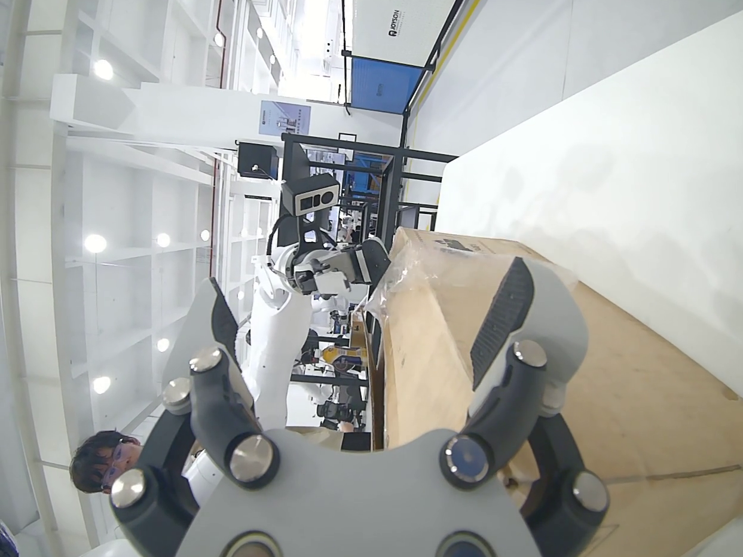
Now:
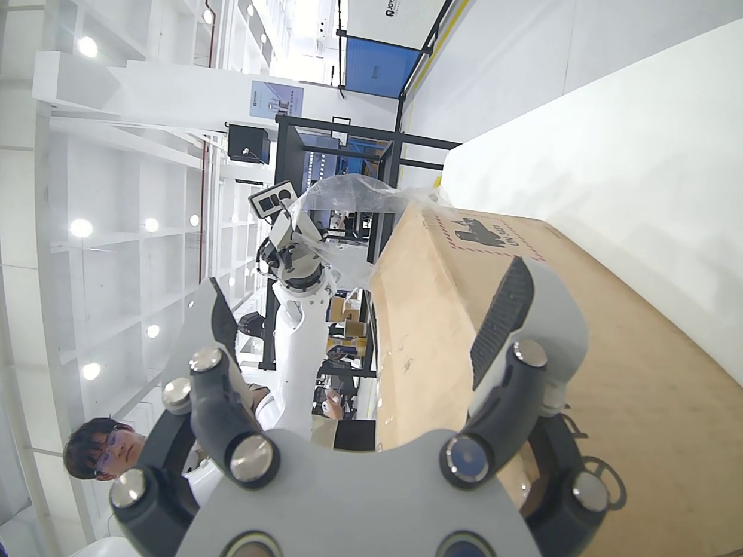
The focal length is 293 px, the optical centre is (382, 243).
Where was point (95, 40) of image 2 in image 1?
[111, 63]
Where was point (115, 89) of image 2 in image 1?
[130, 110]
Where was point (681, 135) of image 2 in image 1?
[647, 143]
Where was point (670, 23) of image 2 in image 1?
[664, 34]
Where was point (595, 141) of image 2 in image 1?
[575, 151]
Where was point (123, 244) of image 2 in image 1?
[135, 259]
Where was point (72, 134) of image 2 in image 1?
[88, 152]
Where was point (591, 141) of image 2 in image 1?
[571, 152]
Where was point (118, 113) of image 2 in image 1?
[132, 132]
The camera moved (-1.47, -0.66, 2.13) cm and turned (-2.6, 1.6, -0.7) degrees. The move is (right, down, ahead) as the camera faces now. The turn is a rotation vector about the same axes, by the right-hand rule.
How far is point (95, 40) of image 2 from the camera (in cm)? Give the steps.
In image 1: (111, 63)
Lens distortion: too large to triangulate
Estimated depth ≈ 291.0 cm
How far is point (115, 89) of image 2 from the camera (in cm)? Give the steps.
In image 1: (130, 110)
Lens distortion: too large to triangulate
Estimated depth ≈ 275.7 cm
